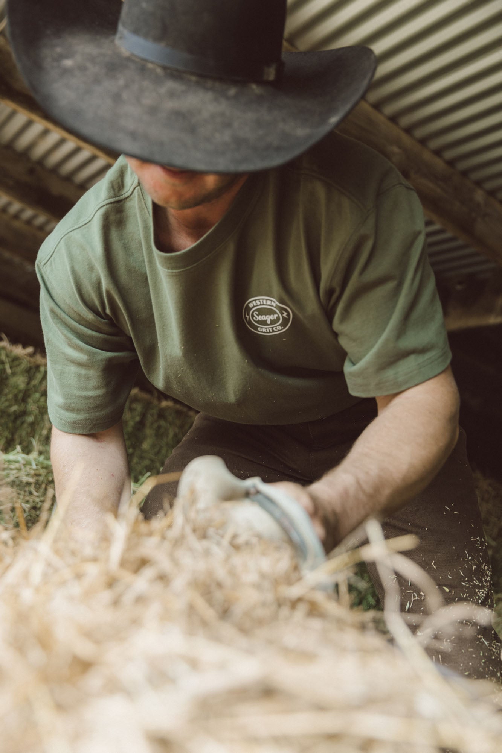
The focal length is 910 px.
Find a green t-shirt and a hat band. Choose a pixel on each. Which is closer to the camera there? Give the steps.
Green t-shirt: pixel (245, 296), depth ~ 119.9 cm
Hat band: pixel (195, 61), depth ~ 96.0 cm
Comparison: 96.0 < 119.9
Closer to the camera: hat band
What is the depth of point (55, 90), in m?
0.966
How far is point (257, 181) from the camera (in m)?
1.149
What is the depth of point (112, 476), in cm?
128.0
